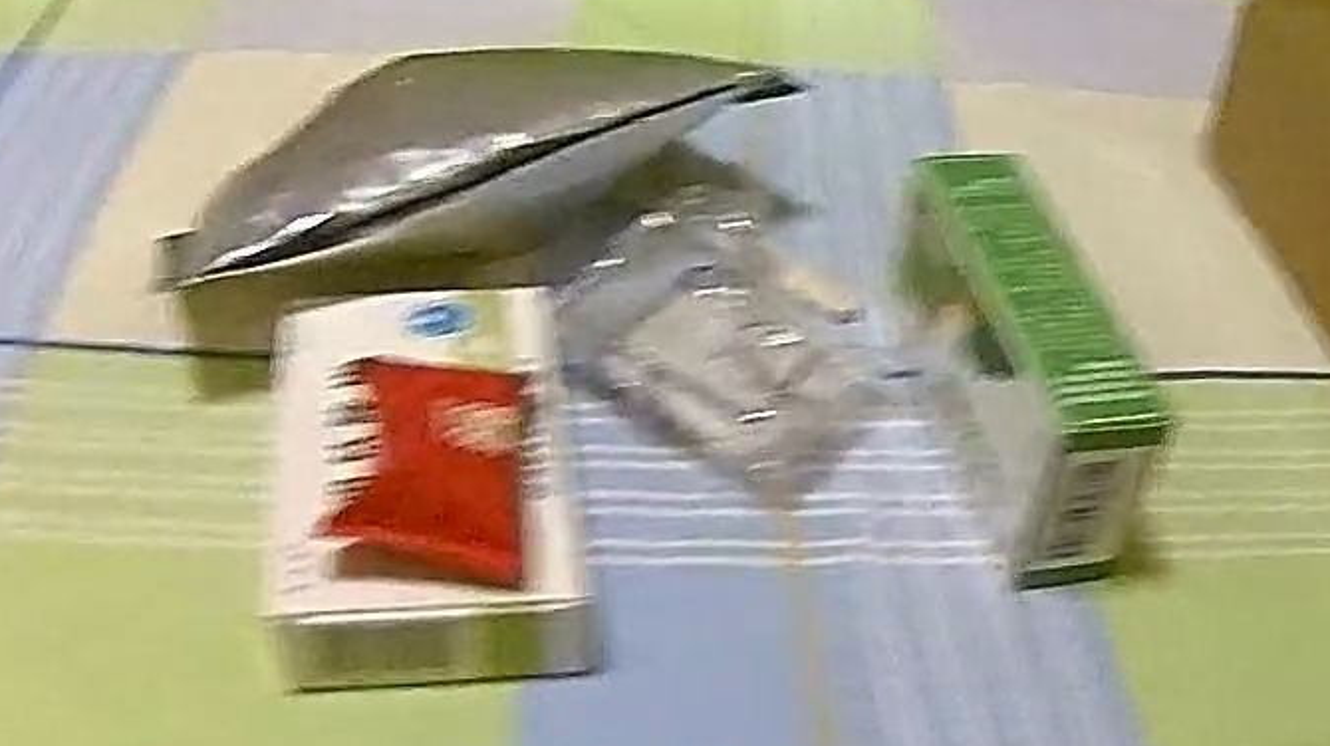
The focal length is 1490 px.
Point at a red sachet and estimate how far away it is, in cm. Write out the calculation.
Location: (435, 493)
Edges: (351, 452), (523, 482)
Size in the image = sqrt((523 - 351)**2 + (482 - 452)**2) = 175 px
Real size ~ 3.9 cm
Depth = focal length * real size / size in the image = 1490 * 3.9 / 175 = 33.2 cm
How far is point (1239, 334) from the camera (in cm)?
46.9
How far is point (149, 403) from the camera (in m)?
0.375
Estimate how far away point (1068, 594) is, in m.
0.373
